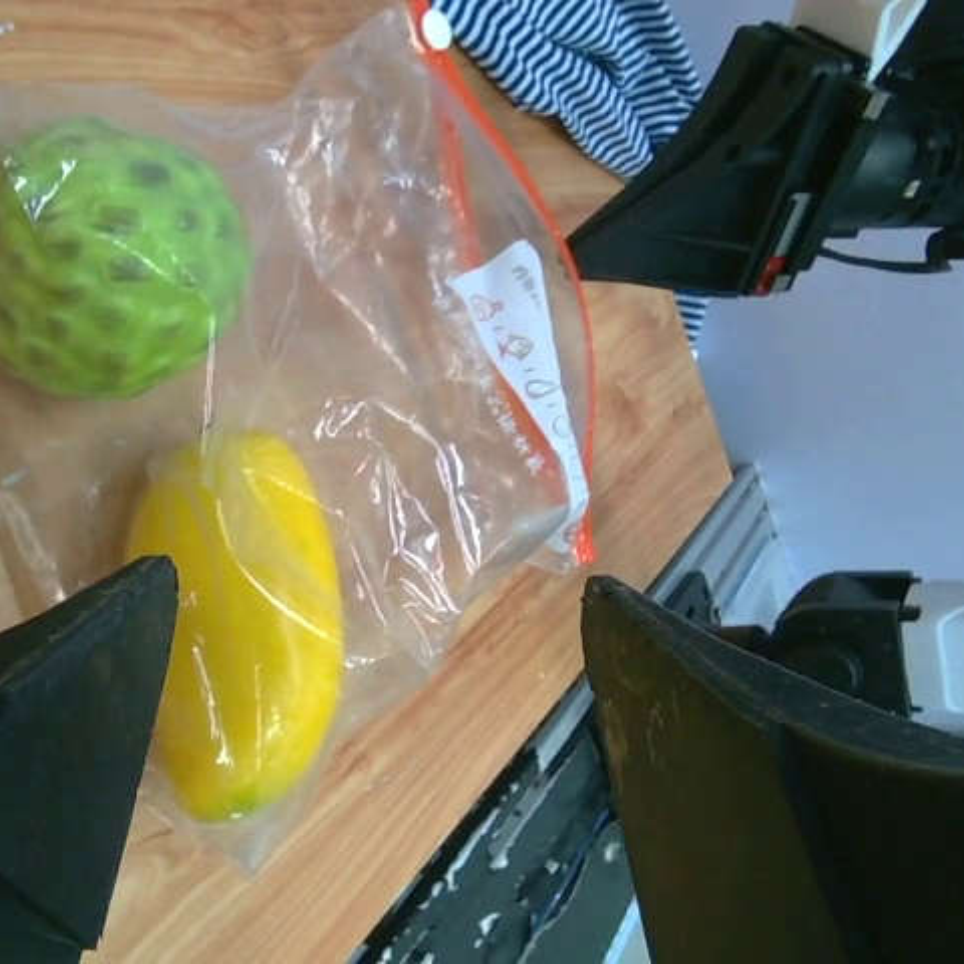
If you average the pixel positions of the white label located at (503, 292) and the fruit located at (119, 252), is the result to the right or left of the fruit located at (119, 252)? right
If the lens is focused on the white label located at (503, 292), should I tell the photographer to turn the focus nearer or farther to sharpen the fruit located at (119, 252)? nearer
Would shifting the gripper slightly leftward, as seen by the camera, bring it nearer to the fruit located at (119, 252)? yes
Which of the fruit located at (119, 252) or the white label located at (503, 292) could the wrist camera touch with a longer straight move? the white label
